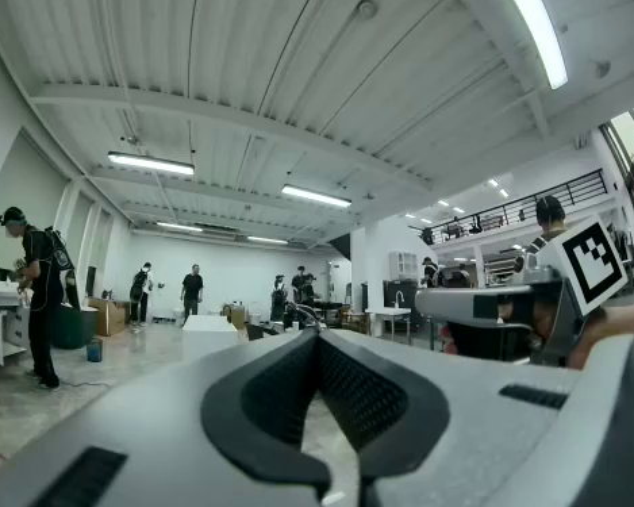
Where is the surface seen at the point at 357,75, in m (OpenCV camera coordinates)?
(0.346, -1.504, 1.347)

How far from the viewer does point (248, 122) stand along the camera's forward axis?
171.4 centimetres

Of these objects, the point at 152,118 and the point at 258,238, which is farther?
the point at 258,238

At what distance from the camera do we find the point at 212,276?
16.445ft

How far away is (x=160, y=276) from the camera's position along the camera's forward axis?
15.021 ft

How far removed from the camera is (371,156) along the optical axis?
96.65 inches

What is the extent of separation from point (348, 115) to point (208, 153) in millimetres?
1895

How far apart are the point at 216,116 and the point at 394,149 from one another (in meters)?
2.10

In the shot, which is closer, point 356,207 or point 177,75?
point 177,75

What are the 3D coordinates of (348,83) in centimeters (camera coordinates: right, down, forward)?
(27.5, -149.0, 143.8)

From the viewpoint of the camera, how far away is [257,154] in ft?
8.20

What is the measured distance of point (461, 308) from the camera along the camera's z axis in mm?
162

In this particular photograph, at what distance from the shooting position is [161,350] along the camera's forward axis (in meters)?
2.78

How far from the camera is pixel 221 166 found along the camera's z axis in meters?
2.75

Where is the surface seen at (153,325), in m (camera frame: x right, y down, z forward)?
(-4.164, 1.913, 4.336)

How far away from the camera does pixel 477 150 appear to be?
2.14 meters

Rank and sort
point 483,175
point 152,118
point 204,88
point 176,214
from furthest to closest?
point 176,214 > point 483,175 > point 152,118 > point 204,88

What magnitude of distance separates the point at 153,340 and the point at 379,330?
4465mm

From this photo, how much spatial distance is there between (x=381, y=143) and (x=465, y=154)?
1.27 meters

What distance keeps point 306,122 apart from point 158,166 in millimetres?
1905

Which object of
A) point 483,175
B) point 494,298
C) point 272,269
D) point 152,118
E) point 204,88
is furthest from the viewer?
point 272,269

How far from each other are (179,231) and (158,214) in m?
0.80

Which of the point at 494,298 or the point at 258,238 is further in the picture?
the point at 258,238
